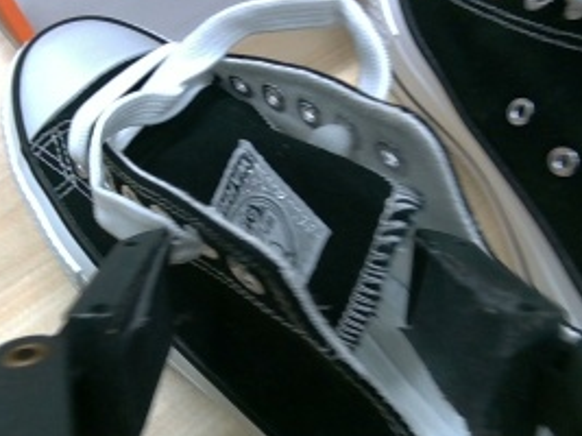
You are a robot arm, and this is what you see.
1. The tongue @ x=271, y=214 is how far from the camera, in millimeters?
From where the picture was taken, the tongue @ x=271, y=214 is about 125 millimeters away.
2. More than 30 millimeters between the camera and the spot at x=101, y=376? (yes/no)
yes
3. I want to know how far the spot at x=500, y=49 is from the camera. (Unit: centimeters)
Seen from the camera, the spot at x=500, y=49 lies at a depth of 16.1 centimeters.
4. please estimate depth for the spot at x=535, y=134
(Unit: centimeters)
The distance from the camera to the spot at x=535, y=134 is 15.0 centimeters.
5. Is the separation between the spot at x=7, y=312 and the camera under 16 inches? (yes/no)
yes
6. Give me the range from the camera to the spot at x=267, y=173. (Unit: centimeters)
The spot at x=267, y=173 appears at a camera distance of 12.8 centimeters.
